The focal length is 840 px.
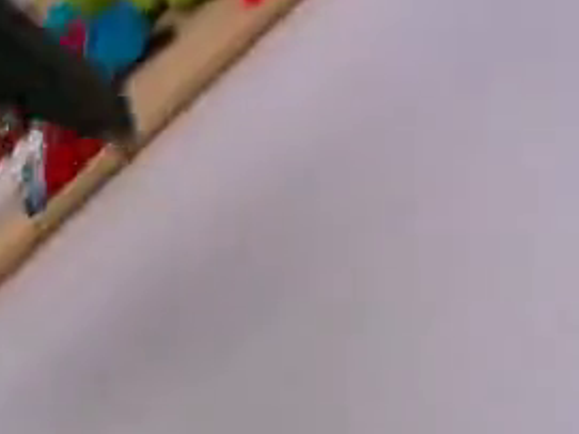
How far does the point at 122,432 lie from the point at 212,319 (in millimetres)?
62

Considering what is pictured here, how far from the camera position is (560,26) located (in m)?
0.35

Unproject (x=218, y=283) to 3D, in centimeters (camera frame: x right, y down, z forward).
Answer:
(-3.1, 2.9, 37.1)

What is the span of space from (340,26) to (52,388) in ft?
0.74

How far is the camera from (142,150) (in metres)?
0.47

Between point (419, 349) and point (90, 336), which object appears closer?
point (419, 349)

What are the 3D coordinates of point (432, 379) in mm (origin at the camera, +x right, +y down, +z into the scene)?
(47, 54, 285)

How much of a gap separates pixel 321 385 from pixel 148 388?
0.285 feet

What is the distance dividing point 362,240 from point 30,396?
18.1cm

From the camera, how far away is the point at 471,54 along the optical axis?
0.37 metres

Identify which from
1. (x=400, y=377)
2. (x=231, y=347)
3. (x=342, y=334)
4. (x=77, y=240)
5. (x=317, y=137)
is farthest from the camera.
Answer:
(x=77, y=240)

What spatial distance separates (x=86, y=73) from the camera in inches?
5.67

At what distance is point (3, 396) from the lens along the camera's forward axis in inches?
16.03

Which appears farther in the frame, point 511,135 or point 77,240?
point 77,240

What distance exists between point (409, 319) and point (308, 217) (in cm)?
7.8

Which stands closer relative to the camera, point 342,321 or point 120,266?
point 342,321

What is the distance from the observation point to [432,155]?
1.144ft

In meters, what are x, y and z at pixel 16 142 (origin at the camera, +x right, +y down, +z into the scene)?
(-0.175, -0.049, 0.531)

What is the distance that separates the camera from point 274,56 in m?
0.45

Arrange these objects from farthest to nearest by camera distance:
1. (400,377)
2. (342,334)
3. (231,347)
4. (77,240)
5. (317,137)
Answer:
1. (77,240)
2. (317,137)
3. (231,347)
4. (342,334)
5. (400,377)

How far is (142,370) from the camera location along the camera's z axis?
363mm

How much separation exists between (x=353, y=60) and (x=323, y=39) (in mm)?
30

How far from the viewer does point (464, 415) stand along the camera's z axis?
0.27m
